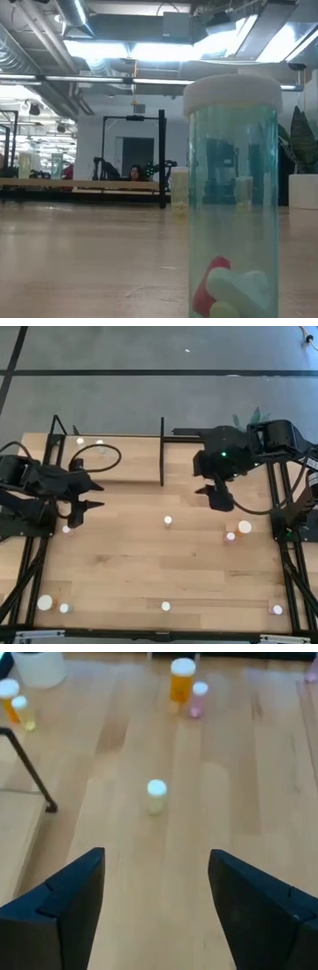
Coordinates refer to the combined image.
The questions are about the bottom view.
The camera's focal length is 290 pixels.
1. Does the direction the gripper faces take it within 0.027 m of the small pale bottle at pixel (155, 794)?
no
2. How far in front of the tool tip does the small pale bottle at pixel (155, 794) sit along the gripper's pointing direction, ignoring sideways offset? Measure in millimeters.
285 mm
